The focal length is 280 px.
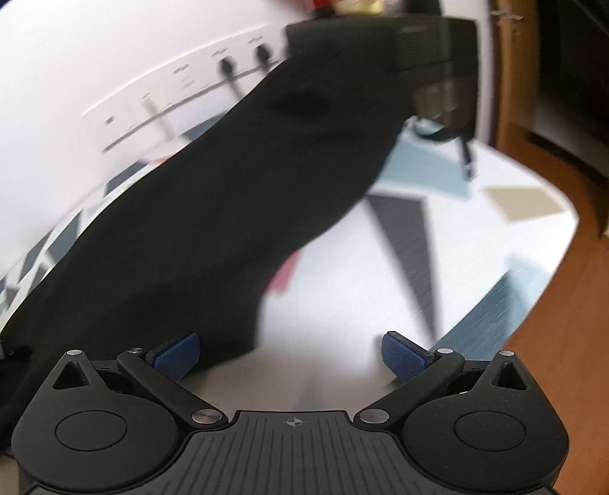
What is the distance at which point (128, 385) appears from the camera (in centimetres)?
7.2

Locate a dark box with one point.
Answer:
[438,64]

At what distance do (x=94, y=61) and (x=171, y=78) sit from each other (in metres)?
0.171

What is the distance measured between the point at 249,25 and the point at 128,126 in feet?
1.087

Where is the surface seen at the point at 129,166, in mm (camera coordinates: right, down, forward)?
(-347, -195, 505)

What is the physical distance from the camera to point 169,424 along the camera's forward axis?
1.90 inches

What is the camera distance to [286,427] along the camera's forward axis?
2.03 inches

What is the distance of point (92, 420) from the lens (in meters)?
0.042

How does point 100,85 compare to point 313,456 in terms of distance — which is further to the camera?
point 100,85

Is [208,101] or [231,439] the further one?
[208,101]

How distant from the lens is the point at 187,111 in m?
0.500

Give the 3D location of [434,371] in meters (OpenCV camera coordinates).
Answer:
(0.043, 0.034, 0.071)

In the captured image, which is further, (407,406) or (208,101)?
(208,101)

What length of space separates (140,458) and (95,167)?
2.015 feet

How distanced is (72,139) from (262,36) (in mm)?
449

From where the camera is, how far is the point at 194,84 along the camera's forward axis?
1.539 feet

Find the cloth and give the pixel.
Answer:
(228,213)

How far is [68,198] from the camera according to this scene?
455mm

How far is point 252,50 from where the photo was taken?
0.475 m
